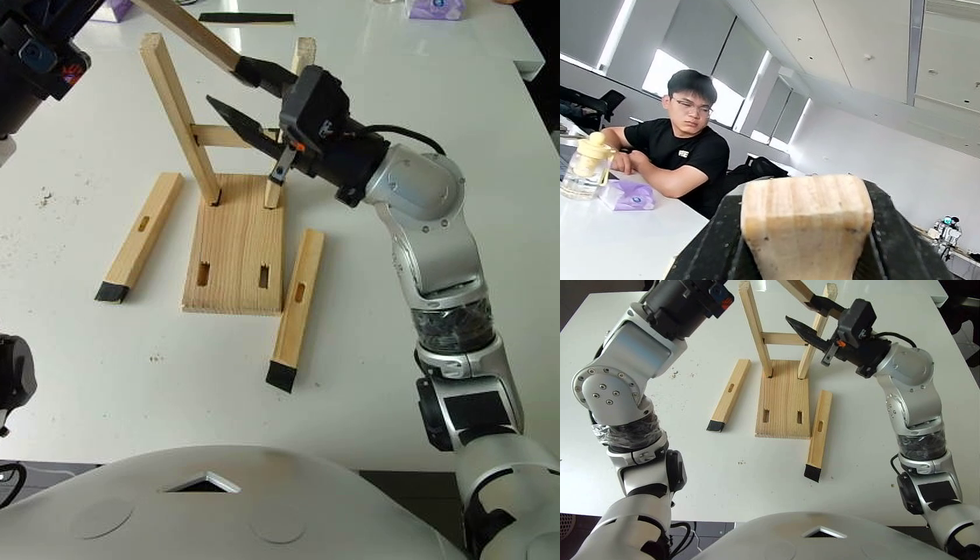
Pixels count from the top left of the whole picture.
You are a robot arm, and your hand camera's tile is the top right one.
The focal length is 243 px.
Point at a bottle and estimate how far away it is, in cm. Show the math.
Pixel: (587, 167)
Opposite edges: (578, 198), (603, 133)
Span in the image = √((603 - 578)² + (198 - 133)²) = 70 px
True span ≈ 18.5 cm
Depth = focal length · true span / span in the image = 243 · 18.5 / 70 = 64.2 cm
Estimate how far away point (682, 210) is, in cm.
88.7
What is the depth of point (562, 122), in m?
1.183
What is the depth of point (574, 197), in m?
0.647
